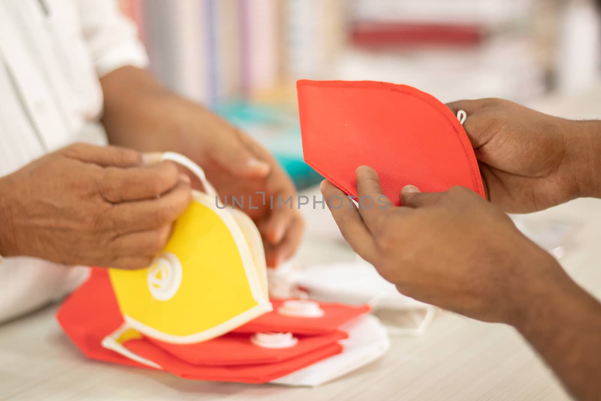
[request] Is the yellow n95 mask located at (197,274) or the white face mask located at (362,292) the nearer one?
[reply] yellow n95 mask
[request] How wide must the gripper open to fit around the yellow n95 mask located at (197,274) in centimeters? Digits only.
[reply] 10.9
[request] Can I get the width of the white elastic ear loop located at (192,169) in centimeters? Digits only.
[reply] 0.7
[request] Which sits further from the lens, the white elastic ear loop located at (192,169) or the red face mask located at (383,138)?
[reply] white elastic ear loop
